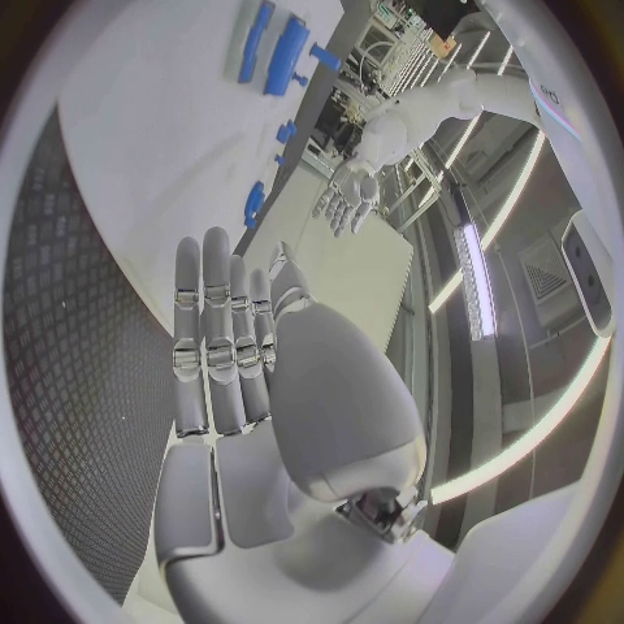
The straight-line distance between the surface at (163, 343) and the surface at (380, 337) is 1300 millimeters.
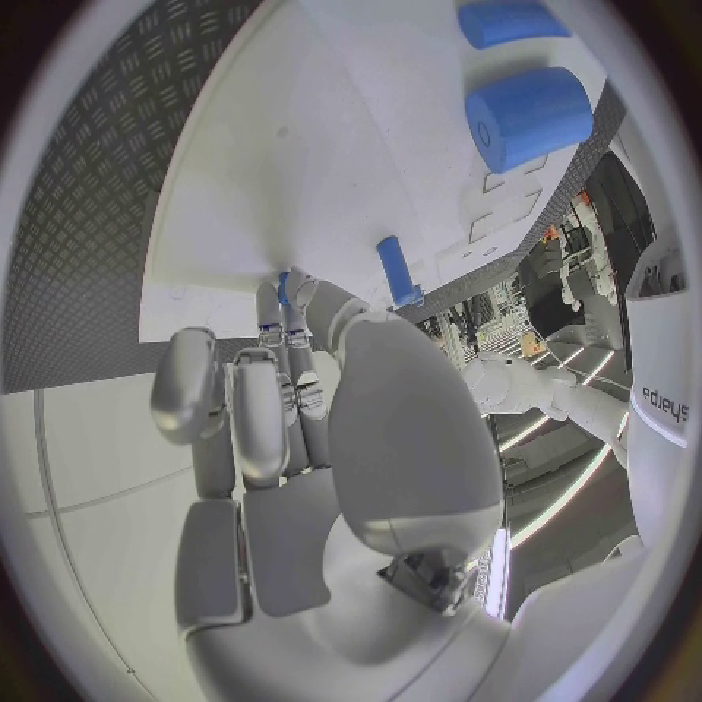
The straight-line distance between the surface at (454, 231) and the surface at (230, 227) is 186 millimeters.
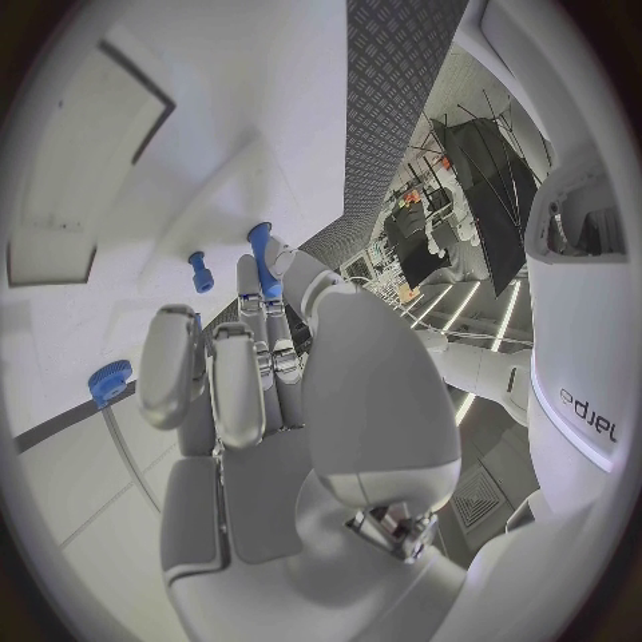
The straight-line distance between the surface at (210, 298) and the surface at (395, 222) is 1913 millimeters.
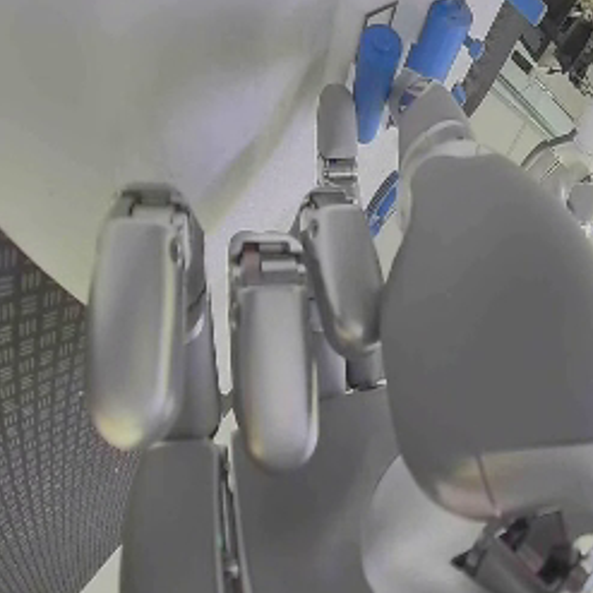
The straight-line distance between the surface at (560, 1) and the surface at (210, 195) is 1908 millimeters.
